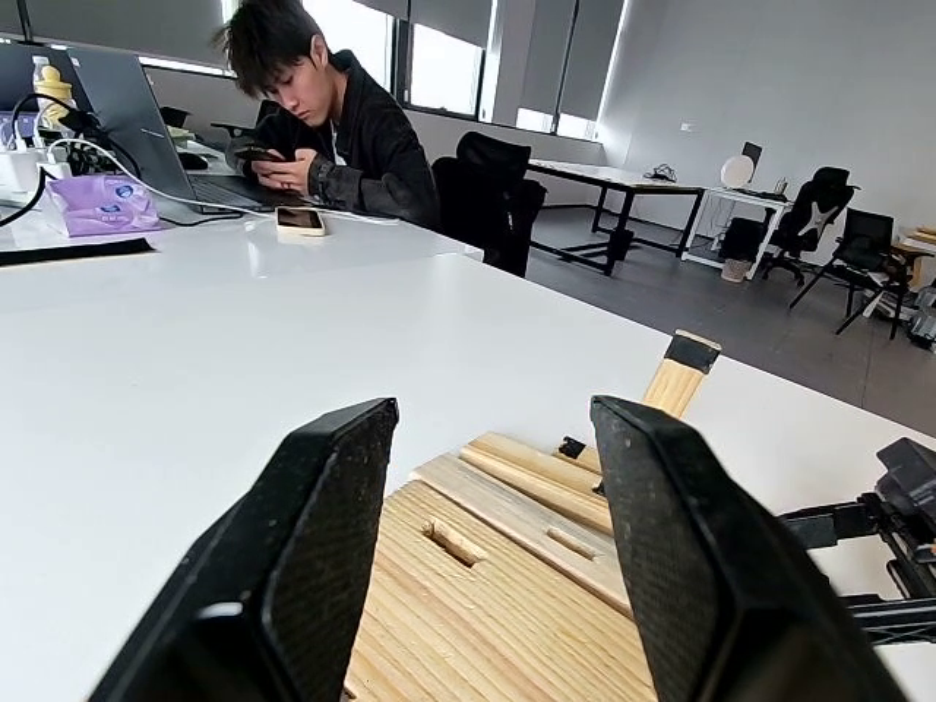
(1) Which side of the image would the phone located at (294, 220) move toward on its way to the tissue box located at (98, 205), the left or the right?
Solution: left
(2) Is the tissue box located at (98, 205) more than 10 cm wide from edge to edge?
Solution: No
